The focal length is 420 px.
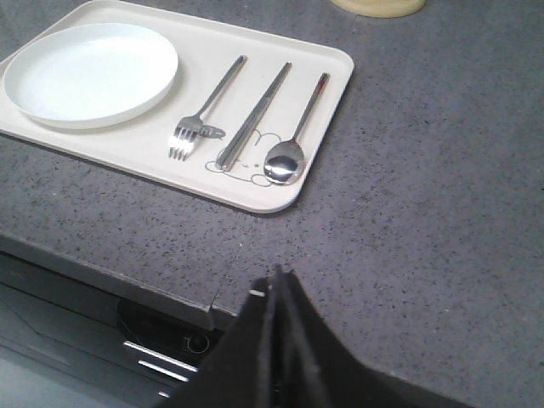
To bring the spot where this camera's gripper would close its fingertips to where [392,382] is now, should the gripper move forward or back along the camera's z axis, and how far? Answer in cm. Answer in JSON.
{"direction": "forward", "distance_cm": 16.8}

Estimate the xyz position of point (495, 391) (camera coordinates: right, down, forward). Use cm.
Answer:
(14.8, 12.9, 27.6)

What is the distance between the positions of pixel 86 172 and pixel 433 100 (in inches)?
14.70

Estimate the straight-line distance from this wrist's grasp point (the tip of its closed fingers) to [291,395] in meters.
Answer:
0.053

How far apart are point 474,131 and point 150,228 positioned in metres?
0.340

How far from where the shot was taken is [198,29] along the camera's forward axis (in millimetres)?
559

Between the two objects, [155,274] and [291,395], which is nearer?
[291,395]

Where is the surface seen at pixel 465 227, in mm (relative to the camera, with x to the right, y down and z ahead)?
(168, 28, 360)

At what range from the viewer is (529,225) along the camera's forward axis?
36.2 cm

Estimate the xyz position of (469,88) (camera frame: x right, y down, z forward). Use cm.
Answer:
(23.2, -12.2, 48.9)

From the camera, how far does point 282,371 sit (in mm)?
93

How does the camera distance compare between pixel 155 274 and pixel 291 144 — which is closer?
pixel 155 274

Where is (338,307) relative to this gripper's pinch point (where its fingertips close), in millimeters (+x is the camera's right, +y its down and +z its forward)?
(49, 52, 195)

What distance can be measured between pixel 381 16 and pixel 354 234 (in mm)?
381

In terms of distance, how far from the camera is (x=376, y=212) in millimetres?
369

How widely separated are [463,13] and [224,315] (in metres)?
0.555

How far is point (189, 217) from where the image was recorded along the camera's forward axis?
1.190 ft

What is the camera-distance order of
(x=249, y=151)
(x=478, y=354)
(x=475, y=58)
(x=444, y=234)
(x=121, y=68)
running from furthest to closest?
(x=475, y=58) → (x=121, y=68) → (x=249, y=151) → (x=444, y=234) → (x=478, y=354)

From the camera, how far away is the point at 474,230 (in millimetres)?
358

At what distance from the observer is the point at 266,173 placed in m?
0.393

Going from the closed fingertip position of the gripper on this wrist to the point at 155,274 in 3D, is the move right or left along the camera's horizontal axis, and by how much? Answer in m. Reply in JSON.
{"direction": "left", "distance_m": 0.091}

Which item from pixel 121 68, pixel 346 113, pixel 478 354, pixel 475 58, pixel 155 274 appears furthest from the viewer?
pixel 475 58

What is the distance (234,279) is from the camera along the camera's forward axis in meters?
0.324

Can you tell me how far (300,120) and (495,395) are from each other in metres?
0.287

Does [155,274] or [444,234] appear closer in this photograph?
[155,274]

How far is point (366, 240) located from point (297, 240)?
0.058m

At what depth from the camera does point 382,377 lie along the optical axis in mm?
285
